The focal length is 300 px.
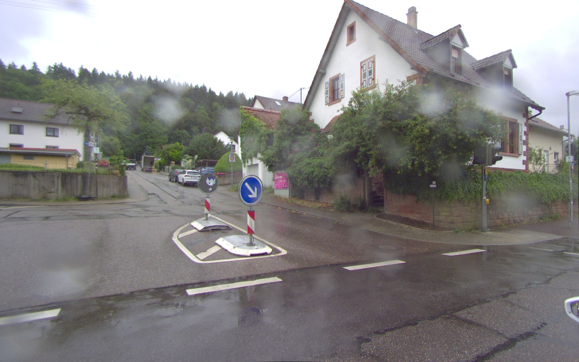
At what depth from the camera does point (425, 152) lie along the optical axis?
9778 mm

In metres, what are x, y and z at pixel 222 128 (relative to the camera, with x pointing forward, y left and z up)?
(56.28, 13.18, 9.86)

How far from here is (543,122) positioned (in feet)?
89.8

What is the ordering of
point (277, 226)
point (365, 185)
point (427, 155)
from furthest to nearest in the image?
1. point (365, 185)
2. point (427, 155)
3. point (277, 226)

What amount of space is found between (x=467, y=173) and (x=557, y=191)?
804 centimetres

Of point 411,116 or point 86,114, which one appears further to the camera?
point 86,114

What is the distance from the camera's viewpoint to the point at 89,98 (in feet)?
64.2

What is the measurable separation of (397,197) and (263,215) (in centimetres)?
748

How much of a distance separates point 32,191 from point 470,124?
723 inches

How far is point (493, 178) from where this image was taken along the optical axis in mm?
12238

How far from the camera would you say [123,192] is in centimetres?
1811

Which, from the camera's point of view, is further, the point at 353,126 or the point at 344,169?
the point at 344,169

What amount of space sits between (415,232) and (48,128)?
203ft

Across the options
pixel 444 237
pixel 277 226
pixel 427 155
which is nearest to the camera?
pixel 277 226

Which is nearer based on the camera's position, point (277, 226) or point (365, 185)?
point (277, 226)

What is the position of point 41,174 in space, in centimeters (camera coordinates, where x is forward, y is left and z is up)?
(1389, 1171, 40)

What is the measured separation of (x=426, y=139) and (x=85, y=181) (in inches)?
647

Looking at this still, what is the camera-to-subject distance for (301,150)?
17850 millimetres

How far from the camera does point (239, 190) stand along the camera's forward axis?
6574 millimetres

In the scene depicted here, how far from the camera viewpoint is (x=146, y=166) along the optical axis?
59755 mm

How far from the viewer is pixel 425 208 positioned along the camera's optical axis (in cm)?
1130

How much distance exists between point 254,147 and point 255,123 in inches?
70.8

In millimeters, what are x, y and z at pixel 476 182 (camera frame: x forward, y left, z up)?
(11269, -6997, 8)
